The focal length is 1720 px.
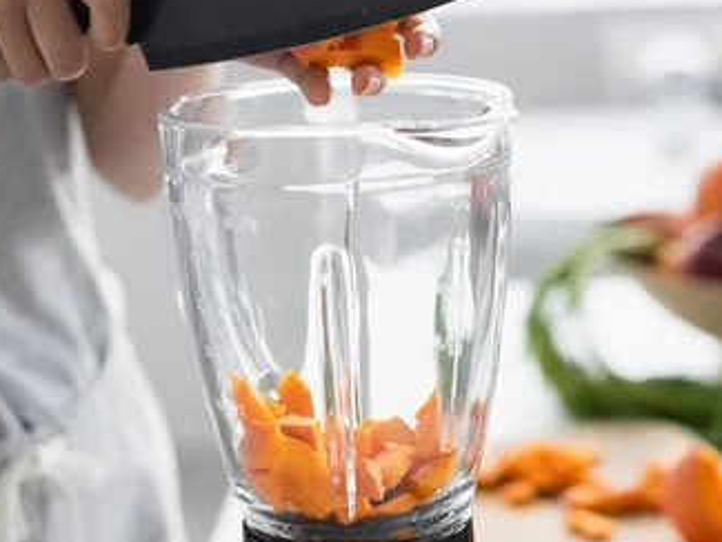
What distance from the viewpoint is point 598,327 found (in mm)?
1421

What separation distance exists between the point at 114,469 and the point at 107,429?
0.02 meters

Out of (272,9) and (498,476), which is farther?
(498,476)

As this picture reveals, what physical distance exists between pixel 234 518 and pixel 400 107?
0.37m

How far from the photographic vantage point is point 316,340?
2.18 feet

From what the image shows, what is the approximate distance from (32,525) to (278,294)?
31 cm

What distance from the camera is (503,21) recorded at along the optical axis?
2.36 m

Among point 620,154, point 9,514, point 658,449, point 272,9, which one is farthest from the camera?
point 620,154

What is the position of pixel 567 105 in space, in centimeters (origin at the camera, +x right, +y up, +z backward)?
(29, 23, -241)

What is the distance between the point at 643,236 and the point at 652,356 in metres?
0.10

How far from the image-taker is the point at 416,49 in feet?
2.15

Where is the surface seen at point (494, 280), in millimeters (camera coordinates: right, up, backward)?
(54, -4, -691)

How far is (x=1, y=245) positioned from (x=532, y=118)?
4.74ft

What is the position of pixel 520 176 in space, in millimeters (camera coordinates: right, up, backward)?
(188, 111, -2017)

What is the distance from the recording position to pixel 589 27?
238 centimetres

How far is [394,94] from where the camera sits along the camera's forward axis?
715 mm

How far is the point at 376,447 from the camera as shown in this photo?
66 centimetres

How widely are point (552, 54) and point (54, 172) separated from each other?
1.51m

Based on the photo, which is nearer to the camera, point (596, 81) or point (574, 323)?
point (574, 323)

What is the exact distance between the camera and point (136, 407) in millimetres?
1020

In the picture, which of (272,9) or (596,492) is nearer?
(272,9)

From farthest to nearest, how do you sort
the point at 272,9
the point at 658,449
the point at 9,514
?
the point at 658,449, the point at 9,514, the point at 272,9

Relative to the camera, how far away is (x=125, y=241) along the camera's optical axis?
2.25 metres
